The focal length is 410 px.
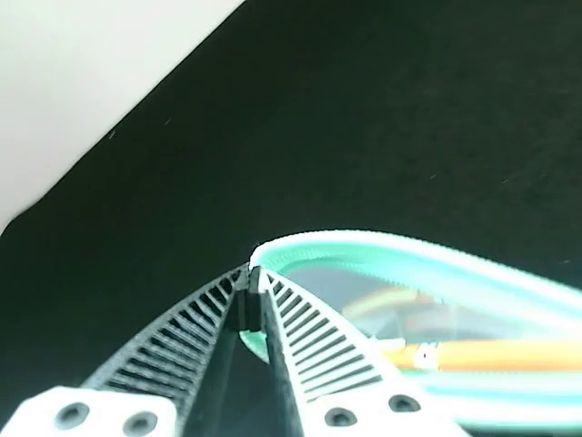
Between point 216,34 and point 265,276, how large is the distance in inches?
10.22

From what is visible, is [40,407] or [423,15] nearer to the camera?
[40,407]

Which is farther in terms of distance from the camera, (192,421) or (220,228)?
(220,228)

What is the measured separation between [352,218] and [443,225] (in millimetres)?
62

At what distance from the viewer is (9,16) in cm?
28.5

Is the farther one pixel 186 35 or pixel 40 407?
pixel 186 35

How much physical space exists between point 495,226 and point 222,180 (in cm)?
19.8

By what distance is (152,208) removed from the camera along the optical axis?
332 millimetres

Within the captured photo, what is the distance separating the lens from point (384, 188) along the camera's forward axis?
0.293 m

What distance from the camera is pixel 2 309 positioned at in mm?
357

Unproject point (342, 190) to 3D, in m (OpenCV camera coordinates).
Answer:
(0.038, -0.020, 0.299)

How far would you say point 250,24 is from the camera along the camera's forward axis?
32.2 cm

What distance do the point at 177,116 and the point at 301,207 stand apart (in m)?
0.127

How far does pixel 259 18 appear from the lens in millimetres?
321

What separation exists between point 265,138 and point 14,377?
29.5cm

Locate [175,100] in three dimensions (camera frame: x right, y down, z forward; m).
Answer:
(-0.094, -0.095, 0.334)

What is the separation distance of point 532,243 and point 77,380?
35.5 cm

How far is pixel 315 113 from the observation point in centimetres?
30.8

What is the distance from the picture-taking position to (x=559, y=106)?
27.0cm

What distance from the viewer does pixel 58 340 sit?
0.341 metres

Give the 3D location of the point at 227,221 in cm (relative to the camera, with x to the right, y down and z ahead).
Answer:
(-4.8, 0.3, 31.6)
